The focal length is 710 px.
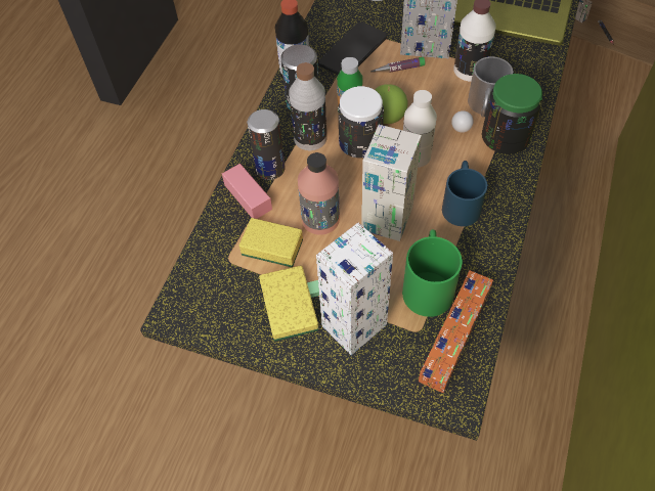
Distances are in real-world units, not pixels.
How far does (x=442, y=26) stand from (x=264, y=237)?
561 mm

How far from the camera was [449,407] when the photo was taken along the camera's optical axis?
104.9 cm

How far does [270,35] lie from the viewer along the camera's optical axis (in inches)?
101.68

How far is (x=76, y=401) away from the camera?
1851 mm

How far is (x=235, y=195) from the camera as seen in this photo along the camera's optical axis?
1.255m

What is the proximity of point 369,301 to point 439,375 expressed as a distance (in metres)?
0.157

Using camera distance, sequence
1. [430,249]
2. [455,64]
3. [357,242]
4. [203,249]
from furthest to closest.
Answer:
[455,64] > [203,249] > [430,249] > [357,242]

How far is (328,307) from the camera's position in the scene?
41.05 inches

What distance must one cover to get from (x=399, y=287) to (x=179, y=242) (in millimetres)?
1101

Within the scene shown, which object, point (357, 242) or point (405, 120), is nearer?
point (357, 242)

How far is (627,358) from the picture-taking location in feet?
4.612

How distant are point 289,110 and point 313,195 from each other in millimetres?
315

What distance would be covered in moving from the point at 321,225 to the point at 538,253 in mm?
1056

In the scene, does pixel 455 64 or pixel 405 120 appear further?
pixel 455 64

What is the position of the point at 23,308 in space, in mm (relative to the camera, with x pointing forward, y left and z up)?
(2005, 854, -177)

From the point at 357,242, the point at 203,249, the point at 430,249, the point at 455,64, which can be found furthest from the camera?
the point at 455,64

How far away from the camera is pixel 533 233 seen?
6.843 ft

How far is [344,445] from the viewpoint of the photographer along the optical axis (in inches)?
69.53

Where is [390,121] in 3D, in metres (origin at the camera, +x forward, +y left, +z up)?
(1.320, -0.117, 0.231)

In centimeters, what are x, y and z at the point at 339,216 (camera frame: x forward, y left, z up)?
(122.1, -2.0, 5.0)

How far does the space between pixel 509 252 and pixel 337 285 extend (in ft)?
1.242

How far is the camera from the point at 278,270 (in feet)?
3.799

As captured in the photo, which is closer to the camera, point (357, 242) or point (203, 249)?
point (357, 242)
